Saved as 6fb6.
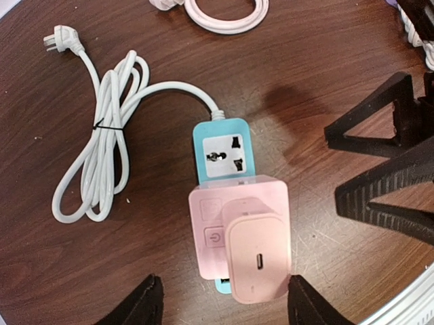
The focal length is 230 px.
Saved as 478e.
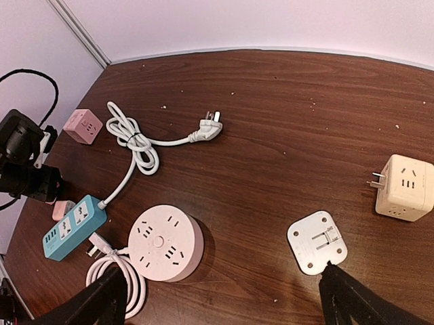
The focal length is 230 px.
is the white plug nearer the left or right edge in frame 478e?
Right
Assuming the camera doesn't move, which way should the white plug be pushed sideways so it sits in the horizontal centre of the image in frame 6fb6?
Right
